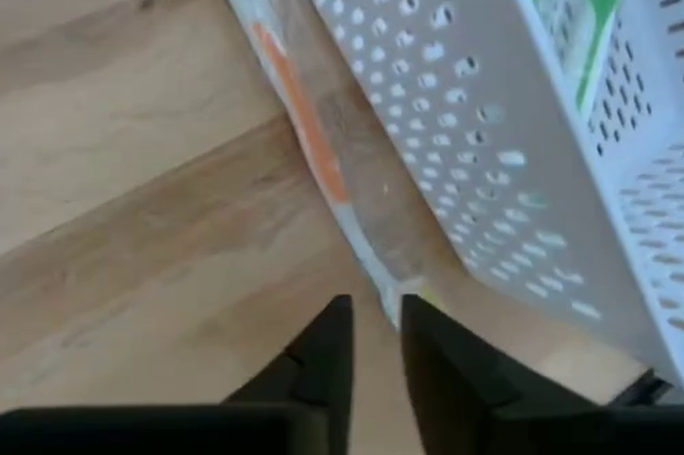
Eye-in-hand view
the orange handle at (x=302, y=110) lateral displacement (inches): 0.8 to the left
axial distance tip to the orange handle at (x=302, y=110) (inches): 2.4
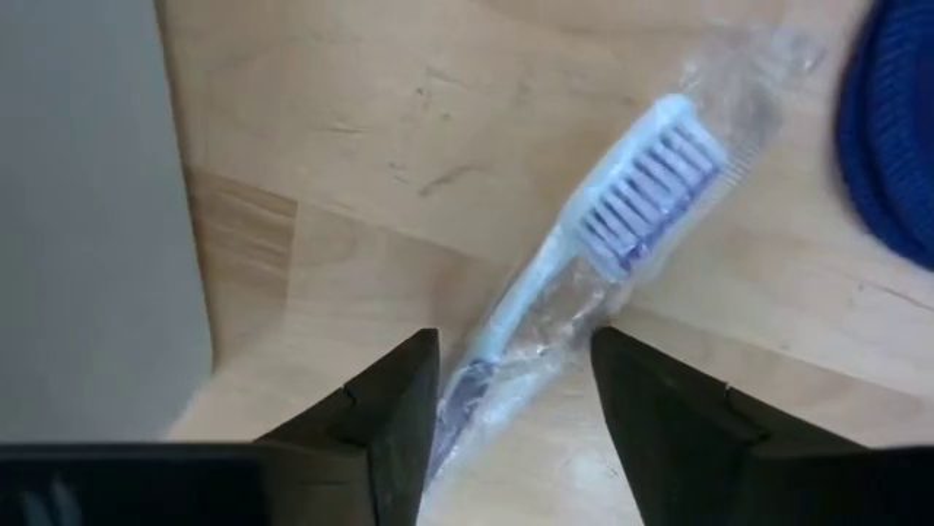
the white-and-purple toothbrush at (x=642, y=197) lateral displacement (inches): 1.0 to the right
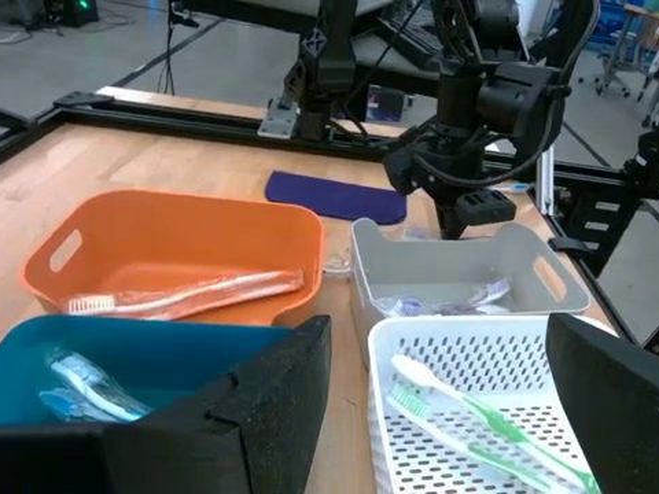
the white slotted tray at (x=492, y=413) lateral displacement (inches): 2.2 to the right
